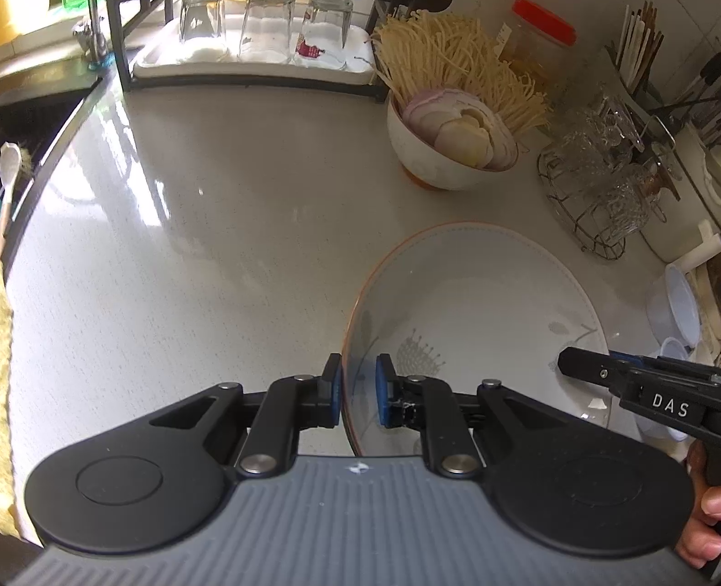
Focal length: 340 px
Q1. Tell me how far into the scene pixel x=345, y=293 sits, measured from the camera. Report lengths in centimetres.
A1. The depth is 23.2 centimetres.

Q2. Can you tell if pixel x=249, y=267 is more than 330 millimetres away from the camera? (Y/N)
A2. N

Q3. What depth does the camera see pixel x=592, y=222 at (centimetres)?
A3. 32.5 centimetres or so.

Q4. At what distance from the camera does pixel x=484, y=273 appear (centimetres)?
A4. Roughly 20.4 centimetres.

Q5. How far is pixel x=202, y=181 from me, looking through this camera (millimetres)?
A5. I'd estimate 235 millimetres.

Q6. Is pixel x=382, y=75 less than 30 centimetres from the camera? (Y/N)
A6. Y

